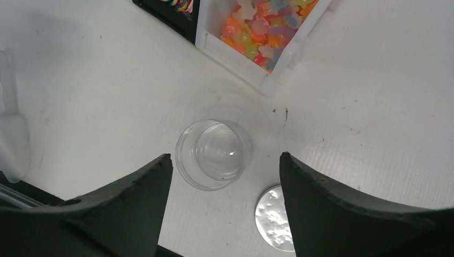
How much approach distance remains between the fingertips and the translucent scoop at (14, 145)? 144 mm
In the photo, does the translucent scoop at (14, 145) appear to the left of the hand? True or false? true
